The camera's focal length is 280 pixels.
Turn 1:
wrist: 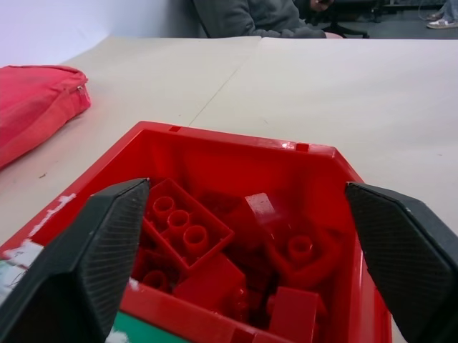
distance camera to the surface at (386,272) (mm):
76
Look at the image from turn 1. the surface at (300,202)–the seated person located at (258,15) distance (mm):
858
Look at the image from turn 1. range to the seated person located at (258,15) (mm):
869
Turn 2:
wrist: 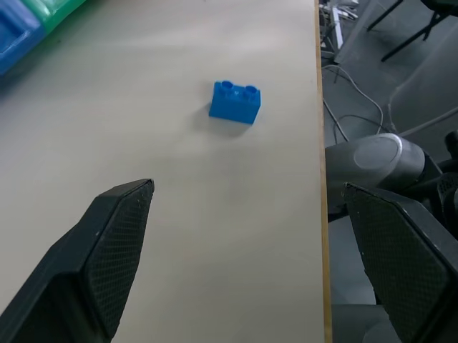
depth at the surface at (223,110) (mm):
190
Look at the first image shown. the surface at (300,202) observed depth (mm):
179
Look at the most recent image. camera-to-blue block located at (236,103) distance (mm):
184
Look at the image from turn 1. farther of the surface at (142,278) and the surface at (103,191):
surface at (142,278)
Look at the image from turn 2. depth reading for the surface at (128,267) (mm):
77
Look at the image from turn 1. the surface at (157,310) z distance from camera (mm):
112
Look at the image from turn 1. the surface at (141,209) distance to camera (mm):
92
